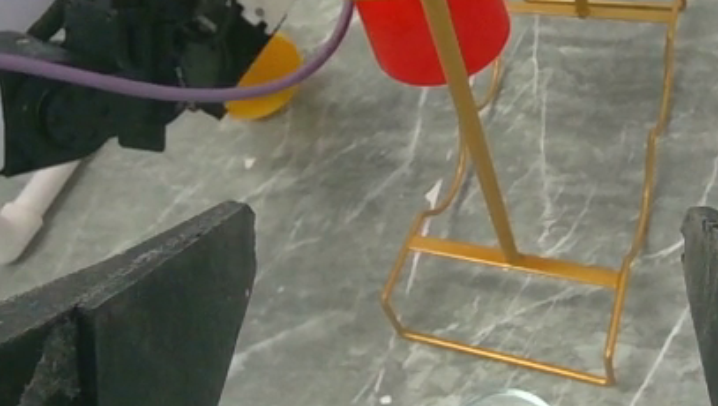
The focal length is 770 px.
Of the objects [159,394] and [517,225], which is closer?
[159,394]

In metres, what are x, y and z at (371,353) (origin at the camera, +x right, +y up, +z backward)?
(0.011, -0.104, -0.555)

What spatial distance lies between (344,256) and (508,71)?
21.3 centimetres

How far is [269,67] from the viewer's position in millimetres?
696

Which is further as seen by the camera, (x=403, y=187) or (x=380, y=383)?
(x=403, y=187)

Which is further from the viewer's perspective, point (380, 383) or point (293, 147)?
point (293, 147)

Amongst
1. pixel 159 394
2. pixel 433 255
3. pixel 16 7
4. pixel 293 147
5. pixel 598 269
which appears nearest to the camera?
pixel 159 394

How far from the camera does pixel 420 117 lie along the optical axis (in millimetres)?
657

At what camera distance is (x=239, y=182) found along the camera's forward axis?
27.09 inches

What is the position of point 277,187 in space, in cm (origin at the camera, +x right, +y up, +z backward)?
(-6.5, 1.4, -67.0)

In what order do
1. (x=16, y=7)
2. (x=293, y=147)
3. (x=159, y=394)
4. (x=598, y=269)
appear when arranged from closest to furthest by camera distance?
1. (x=159, y=394)
2. (x=598, y=269)
3. (x=293, y=147)
4. (x=16, y=7)

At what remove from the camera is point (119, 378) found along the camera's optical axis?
0.351ft

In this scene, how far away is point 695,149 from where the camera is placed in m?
0.548

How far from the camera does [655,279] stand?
0.507 m

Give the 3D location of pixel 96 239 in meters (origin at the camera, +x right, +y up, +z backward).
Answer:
(-0.219, -0.028, -0.708)

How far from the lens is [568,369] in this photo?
1.622ft

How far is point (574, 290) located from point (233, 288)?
1.372ft

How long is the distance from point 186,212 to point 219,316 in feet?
1.848

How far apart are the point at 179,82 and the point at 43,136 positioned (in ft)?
0.262

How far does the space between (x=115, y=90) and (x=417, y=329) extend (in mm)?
255

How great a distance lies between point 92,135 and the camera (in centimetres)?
45.1

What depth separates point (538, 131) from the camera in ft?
1.991

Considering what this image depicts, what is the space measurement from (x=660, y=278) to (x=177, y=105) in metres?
0.334
